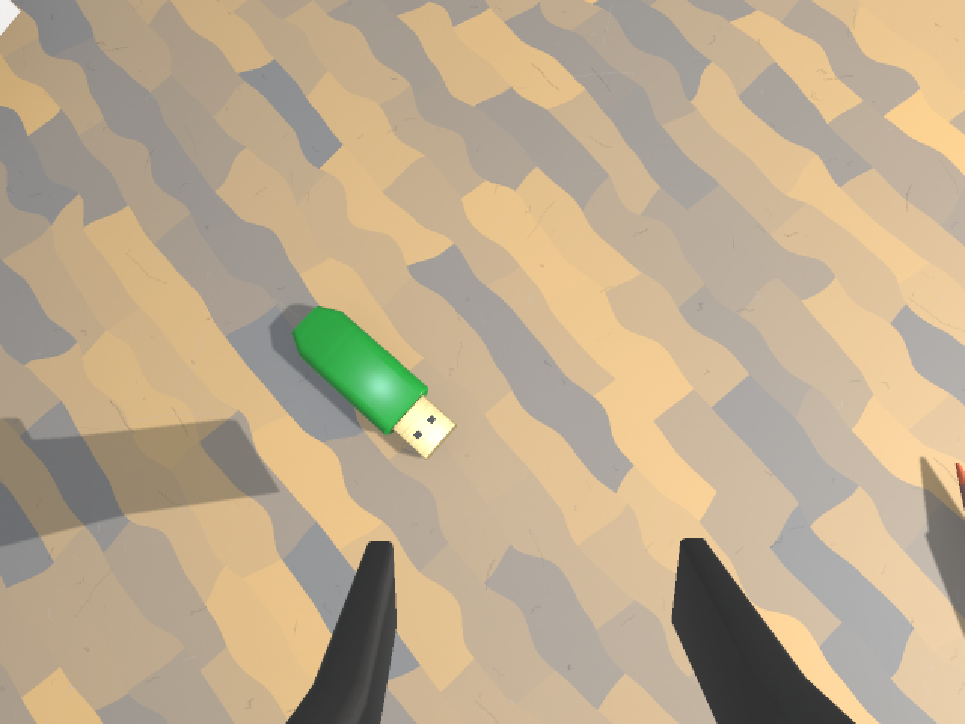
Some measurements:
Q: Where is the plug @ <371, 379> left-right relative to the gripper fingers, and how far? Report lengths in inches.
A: Left 1.4 inches.
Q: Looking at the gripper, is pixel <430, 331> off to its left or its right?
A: Left.
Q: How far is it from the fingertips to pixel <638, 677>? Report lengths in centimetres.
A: Around 7.6 centimetres.
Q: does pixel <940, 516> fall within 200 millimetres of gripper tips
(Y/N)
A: Y.
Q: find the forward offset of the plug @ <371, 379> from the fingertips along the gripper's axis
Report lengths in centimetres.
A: Around 7.3 centimetres.
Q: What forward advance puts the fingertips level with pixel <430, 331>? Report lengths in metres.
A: Around 0.085 metres.
